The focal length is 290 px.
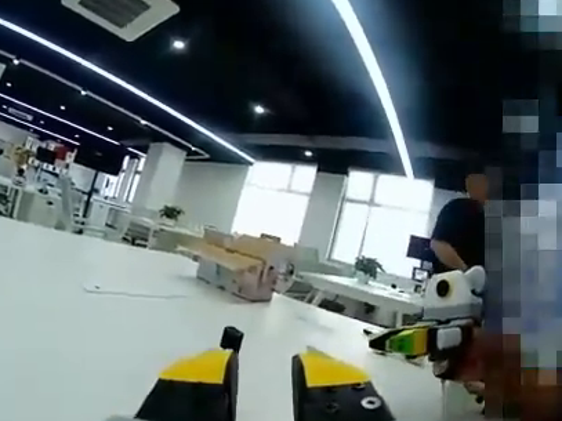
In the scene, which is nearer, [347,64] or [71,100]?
[347,64]

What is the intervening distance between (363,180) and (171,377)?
5519 millimetres

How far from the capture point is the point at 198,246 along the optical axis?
2.938 ft

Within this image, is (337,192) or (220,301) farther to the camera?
(337,192)

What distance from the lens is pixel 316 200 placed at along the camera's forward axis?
18.171 ft

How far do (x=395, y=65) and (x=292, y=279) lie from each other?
2.35 m

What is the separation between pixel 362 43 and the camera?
1945 millimetres

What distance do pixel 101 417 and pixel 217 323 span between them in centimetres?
37.5

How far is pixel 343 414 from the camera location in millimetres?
65

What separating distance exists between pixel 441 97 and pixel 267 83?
83.77 inches

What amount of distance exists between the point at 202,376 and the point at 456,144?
441.7 centimetres

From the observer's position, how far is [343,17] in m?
1.72

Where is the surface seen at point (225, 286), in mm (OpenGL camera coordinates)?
(-169, -234, -864)

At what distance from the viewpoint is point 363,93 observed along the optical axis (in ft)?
10.41

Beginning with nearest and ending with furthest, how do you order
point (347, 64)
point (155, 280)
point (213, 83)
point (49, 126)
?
point (155, 280), point (347, 64), point (213, 83), point (49, 126)

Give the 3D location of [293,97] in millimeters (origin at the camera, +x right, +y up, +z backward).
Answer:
(179, 1504, -3669)

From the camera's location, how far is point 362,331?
0.74 meters

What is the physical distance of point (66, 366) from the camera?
0.662ft

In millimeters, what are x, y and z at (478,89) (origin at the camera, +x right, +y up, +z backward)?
(2099, 1274, -2348)

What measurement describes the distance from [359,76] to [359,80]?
0.09 m

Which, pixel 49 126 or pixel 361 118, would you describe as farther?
pixel 49 126

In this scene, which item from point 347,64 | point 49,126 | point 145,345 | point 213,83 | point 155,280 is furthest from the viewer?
point 49,126

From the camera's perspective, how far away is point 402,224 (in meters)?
4.70
